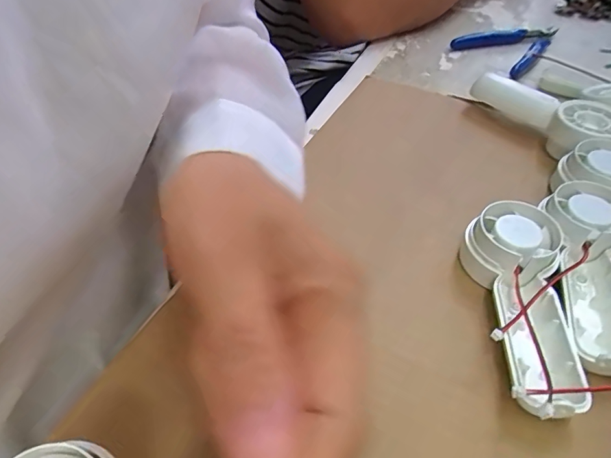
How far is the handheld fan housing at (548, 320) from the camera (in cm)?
20.7
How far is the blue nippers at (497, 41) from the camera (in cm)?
43.2
